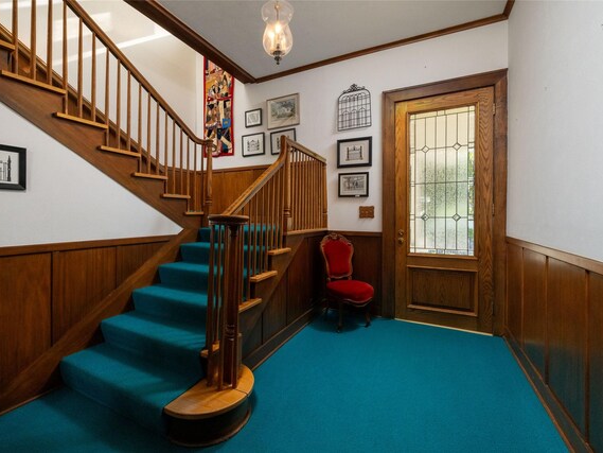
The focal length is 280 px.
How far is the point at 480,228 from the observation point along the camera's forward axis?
3024mm

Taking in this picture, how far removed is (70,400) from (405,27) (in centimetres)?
443

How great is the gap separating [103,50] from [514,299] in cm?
522

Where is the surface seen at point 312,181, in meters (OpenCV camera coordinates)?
(0.11, -0.52, 3.31)

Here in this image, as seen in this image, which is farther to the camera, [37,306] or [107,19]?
[107,19]

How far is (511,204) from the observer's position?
2.75 m

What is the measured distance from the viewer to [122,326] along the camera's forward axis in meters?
2.06

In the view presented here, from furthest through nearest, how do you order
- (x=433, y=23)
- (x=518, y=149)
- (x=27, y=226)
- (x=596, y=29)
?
1. (x=433, y=23)
2. (x=518, y=149)
3. (x=27, y=226)
4. (x=596, y=29)

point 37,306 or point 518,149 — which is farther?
point 518,149

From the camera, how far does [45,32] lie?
283cm

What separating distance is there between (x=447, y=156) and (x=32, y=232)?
3.73 metres

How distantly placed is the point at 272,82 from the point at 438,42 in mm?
2126

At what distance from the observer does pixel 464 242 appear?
311 centimetres

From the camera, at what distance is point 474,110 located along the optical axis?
9.99 feet

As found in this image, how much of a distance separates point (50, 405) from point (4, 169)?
1519mm

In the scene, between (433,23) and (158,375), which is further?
(433,23)

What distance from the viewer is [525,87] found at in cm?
239

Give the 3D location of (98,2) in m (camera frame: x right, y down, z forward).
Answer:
(-2.48, -2.72, 3.31)

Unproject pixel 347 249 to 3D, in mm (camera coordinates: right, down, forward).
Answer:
(541, 282, 3449)

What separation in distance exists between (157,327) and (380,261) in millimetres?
2471

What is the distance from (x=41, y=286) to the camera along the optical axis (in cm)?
184

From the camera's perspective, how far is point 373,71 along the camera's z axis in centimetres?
348

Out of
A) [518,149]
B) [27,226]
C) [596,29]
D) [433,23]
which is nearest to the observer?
[596,29]
